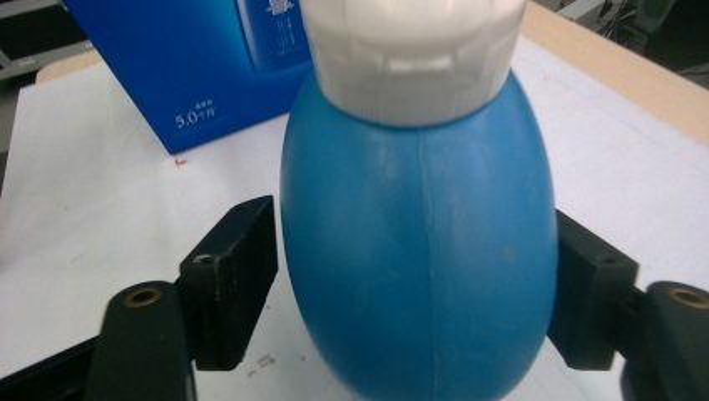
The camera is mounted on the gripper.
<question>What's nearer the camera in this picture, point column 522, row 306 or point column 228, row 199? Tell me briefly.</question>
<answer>Going with point column 522, row 306.</answer>
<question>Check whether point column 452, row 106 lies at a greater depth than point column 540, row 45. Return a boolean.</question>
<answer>False</answer>
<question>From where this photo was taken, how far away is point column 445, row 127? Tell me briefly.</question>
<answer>Maybe 0.064 m.</answer>
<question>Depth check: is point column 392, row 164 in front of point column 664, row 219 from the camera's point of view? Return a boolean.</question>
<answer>True</answer>
